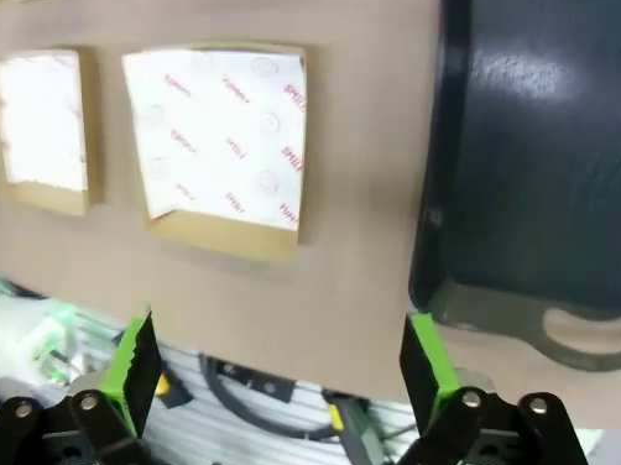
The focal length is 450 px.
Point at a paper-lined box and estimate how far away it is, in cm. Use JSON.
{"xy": [225, 147], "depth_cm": 33.0}
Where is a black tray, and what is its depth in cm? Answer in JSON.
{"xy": [547, 116], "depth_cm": 23.4}
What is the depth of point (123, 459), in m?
0.078
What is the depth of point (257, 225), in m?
0.342
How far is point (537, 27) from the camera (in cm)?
21.9
